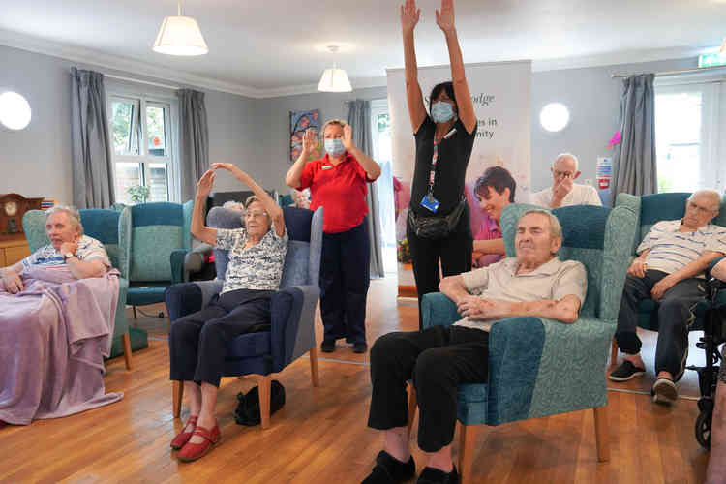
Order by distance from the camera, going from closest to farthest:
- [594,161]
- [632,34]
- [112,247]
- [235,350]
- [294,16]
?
[235,350] → [112,247] → [294,16] → [632,34] → [594,161]

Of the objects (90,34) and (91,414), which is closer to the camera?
(91,414)

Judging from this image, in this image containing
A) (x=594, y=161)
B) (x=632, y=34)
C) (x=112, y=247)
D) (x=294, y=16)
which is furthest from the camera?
(x=594, y=161)

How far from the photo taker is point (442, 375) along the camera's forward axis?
1.81 m

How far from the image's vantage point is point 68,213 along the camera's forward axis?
312cm

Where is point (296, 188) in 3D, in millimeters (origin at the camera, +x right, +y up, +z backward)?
(-422, 342, -3594)

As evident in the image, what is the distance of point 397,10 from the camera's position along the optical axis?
4316 millimetres

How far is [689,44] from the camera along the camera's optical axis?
5.66 metres

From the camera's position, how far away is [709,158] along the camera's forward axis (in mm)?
6133

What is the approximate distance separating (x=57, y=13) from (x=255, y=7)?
1.48 metres

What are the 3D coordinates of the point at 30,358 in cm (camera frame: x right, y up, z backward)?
(-155, -54, -263)

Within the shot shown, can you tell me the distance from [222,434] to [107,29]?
147 inches

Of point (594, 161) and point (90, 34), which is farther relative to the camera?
point (594, 161)

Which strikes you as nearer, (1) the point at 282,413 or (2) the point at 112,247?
(1) the point at 282,413

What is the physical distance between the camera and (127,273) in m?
3.46

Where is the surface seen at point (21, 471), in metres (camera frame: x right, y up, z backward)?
(-1.30, -0.88, -2.15)

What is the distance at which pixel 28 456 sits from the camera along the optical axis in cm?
228

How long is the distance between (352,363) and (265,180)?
529 centimetres

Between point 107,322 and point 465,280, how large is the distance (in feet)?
6.45

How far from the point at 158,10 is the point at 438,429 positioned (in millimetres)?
3774

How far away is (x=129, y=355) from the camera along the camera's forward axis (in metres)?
3.35

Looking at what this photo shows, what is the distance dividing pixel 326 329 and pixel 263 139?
5.11m

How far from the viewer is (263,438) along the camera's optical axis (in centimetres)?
240
